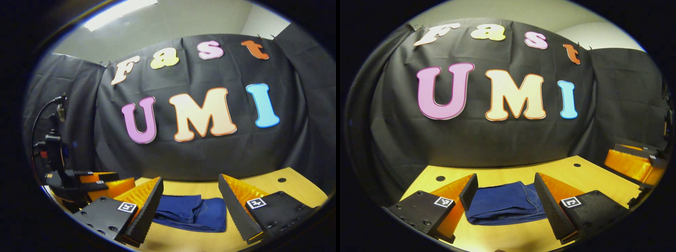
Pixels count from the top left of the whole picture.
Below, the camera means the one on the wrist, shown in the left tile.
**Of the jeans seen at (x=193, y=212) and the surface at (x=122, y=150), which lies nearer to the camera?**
Pretty sure it's the jeans seen at (x=193, y=212).

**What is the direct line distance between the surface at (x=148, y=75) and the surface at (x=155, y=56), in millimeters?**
214 mm or so.

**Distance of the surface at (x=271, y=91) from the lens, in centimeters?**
The camera is 39.1 cm from the surface at (x=271, y=91).

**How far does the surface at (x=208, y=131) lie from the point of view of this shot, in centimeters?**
54.7 cm or so.

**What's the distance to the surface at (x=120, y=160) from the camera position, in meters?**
It's roughly 0.847 m from the lens.

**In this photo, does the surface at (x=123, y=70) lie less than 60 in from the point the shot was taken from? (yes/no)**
Yes

